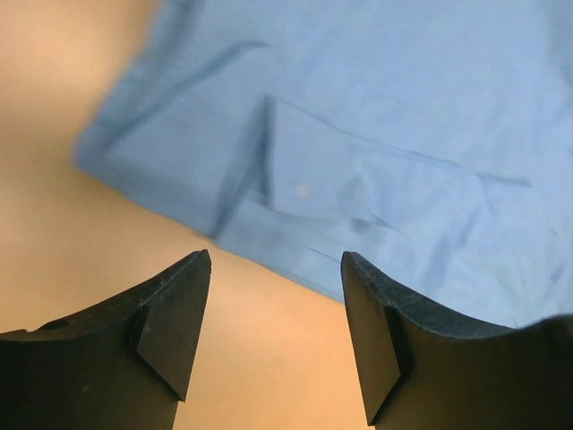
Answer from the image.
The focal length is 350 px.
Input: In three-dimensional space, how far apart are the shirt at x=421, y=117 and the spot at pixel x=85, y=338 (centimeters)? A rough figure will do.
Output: 26 cm
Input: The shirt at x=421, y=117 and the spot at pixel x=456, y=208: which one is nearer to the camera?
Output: the shirt at x=421, y=117
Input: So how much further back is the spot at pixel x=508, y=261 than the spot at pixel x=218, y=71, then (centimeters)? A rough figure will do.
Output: 18 cm
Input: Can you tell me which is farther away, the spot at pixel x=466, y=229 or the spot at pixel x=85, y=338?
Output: the spot at pixel x=466, y=229
